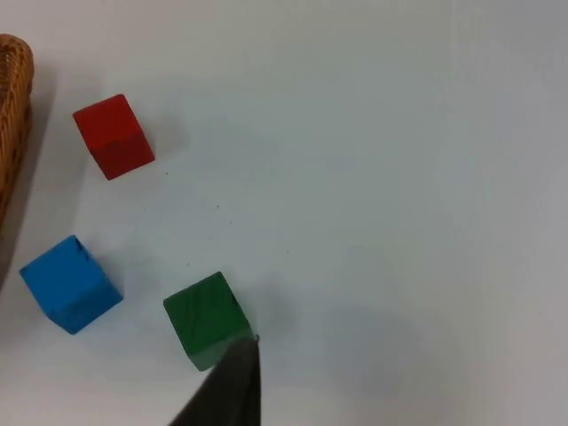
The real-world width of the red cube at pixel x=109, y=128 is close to 5 cm.
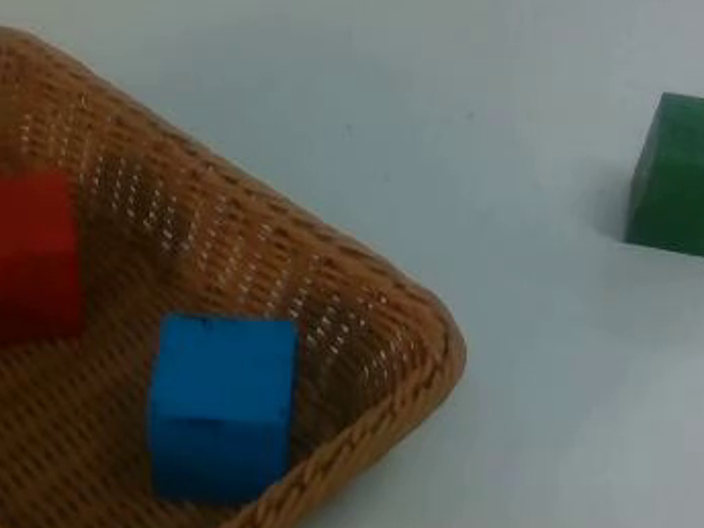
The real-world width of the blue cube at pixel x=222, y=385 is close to 5 cm.
